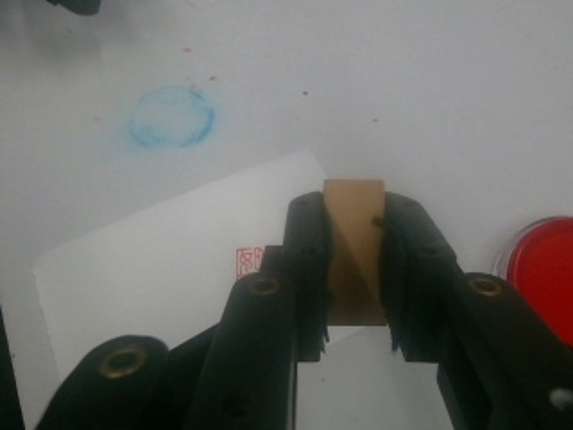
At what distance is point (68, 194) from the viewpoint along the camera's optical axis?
0.701 ft

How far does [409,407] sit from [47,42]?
296 mm

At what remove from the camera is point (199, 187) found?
0.21 meters

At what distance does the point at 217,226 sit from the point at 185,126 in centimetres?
6.7

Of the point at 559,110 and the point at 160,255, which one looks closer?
the point at 160,255

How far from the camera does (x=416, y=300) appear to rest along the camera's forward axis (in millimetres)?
75

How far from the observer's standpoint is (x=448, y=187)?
20.7cm

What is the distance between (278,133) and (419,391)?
15.1 centimetres

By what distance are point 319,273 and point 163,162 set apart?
166 mm

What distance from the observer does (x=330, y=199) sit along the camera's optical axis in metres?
0.10

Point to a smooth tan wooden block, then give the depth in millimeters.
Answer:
(353,246), 97 millimeters

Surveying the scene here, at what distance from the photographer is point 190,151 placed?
8.75 inches

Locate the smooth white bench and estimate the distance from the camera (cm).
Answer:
(478, 88), 23.4 cm

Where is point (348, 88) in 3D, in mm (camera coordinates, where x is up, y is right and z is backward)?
(77, 38, -236)

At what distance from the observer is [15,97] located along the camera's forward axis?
24.2 centimetres

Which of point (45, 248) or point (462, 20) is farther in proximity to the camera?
point (462, 20)

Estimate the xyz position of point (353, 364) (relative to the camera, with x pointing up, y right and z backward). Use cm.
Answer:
(-6.7, 3.0, -17.3)

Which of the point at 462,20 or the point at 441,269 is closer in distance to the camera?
the point at 441,269

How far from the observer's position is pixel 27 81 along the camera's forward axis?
0.25m
